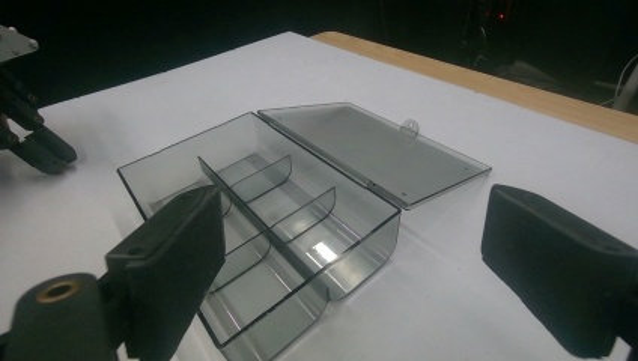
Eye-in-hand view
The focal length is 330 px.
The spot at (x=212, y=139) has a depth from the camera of 29.0 cm.
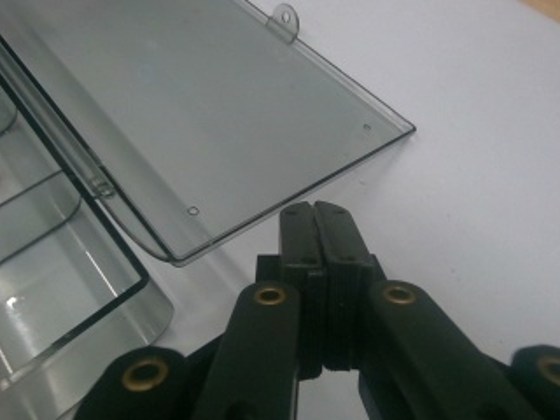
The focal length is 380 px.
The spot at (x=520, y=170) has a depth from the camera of 16.9 cm.
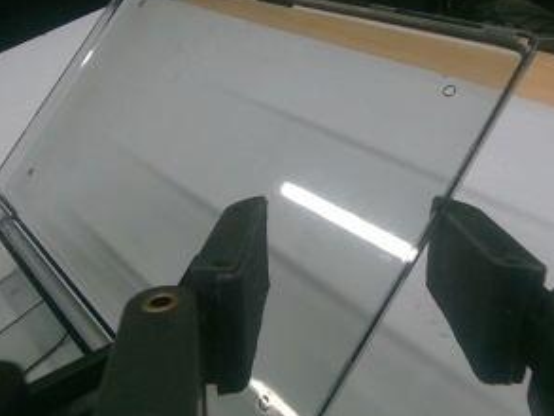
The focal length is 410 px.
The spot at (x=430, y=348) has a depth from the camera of 15.1 cm.
